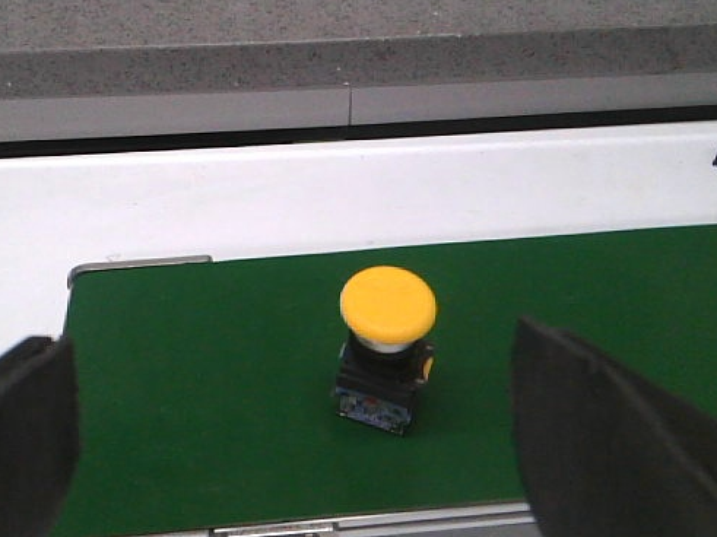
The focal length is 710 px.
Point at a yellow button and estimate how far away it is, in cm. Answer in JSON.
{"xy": [387, 304], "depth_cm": 28.6}
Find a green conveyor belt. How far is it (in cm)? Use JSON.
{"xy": [212, 428], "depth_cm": 32.8}
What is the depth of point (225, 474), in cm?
31.1
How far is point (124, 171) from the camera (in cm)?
56.2
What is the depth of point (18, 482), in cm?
8.8
